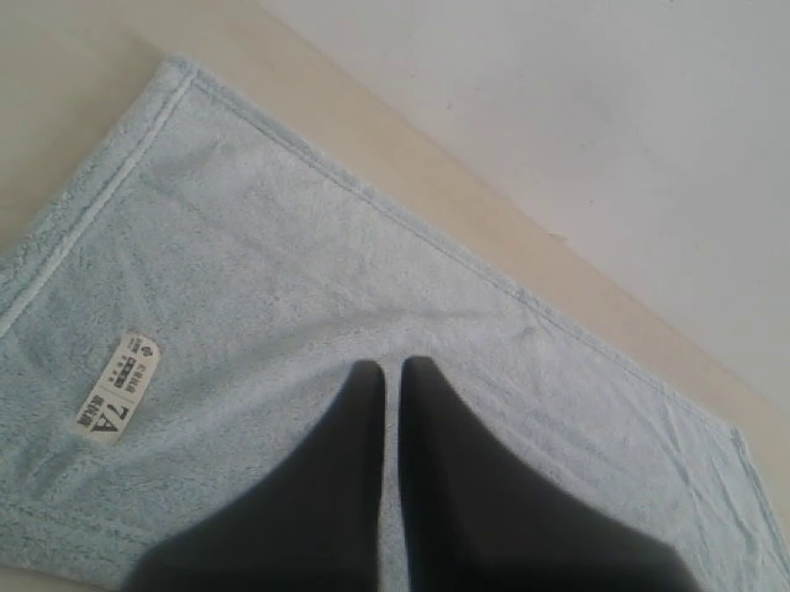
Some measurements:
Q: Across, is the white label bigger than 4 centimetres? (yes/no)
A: no
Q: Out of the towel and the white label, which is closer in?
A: the white label
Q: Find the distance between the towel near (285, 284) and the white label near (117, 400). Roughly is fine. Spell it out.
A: fourteen centimetres
